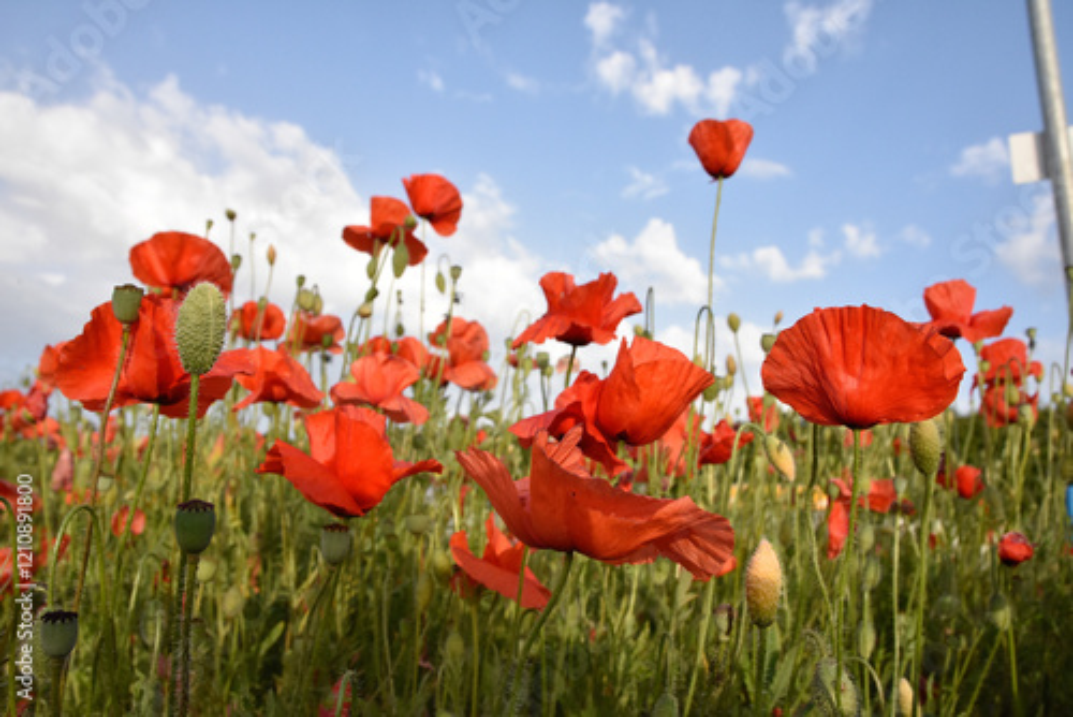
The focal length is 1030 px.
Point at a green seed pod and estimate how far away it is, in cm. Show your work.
Pixel: (200, 329)
Endpoints: (196, 374), (207, 282)
Span in pixels = sqrt((207 - 196)^2 + (374 - 282)^2) = 93 px
Physical span ≈ 2.3 cm
Depth = focal length * physical span / span in pixels = 1030 * 2.3 / 93 = 25.5 cm
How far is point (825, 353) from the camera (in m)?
0.298
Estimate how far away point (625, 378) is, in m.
0.304
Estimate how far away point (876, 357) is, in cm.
29.6
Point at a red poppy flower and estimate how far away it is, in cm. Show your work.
Pixel: (599, 511)
Endpoints: (462, 466), (732, 557)
Span in pixels = sqrt((732 - 462)^2 + (557 - 466)^2) = 285 px
Physical span ≈ 6.7 cm
Depth = focal length * physical span / span in pixels = 1030 * 6.7 / 285 = 24.2 cm
